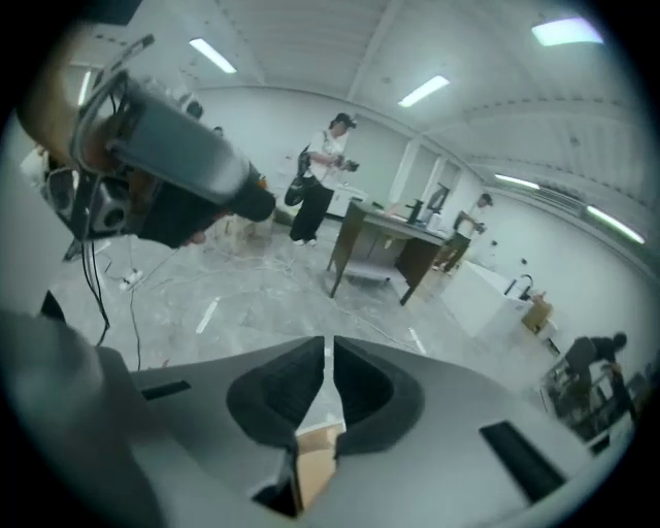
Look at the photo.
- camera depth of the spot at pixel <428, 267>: 1.17m
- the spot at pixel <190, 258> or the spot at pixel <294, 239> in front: the spot at pixel <190, 258>
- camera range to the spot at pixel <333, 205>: 3.12m
